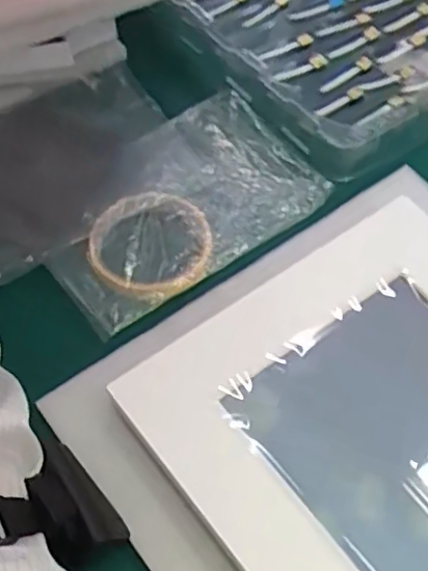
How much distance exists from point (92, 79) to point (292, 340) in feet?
0.947

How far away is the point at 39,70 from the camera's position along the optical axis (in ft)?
1.707

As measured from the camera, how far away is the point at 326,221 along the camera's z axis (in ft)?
1.485

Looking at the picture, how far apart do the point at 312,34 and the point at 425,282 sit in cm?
28.7

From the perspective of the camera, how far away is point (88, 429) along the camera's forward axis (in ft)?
1.192

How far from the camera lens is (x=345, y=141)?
0.488m

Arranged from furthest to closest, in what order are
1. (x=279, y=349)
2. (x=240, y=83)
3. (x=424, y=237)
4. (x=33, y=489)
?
(x=240, y=83), (x=424, y=237), (x=279, y=349), (x=33, y=489)

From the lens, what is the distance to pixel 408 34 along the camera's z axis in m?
0.590

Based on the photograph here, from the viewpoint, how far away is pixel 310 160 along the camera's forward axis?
0.491 meters

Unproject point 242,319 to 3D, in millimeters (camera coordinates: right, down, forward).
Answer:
(18, 23, 387)

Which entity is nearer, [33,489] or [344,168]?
[33,489]

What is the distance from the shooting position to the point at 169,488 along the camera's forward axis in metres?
0.346

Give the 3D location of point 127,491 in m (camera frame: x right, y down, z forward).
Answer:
(-0.052, 0.123, 0.343)

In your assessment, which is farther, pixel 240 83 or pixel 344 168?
pixel 240 83

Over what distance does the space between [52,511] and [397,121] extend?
398 millimetres

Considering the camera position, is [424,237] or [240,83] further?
[240,83]

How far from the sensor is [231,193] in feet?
1.563

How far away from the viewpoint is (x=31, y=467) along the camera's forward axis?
332 millimetres

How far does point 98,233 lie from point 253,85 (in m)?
0.184

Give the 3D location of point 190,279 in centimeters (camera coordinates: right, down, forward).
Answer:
(-1.6, -0.1, 43.1)

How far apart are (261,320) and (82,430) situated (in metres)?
0.131

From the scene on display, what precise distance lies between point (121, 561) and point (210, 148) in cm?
32.8

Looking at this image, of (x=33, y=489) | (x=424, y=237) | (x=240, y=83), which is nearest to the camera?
(x=33, y=489)
